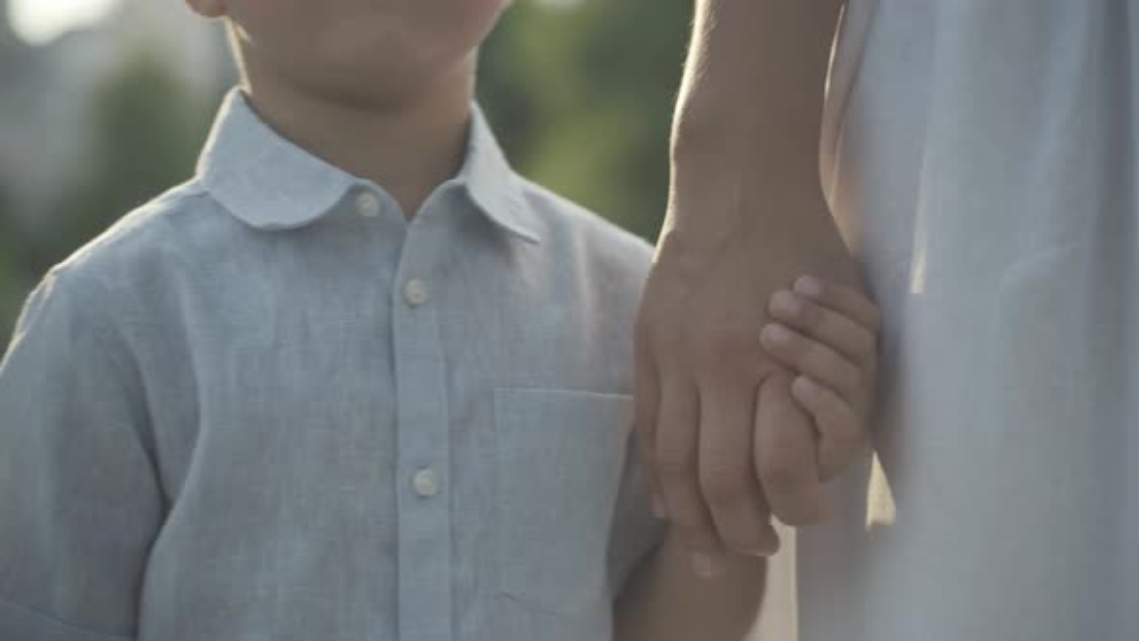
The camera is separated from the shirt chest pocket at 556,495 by 107 cm.
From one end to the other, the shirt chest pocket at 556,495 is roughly 9 cm.
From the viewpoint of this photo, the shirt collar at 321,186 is 106 cm away.
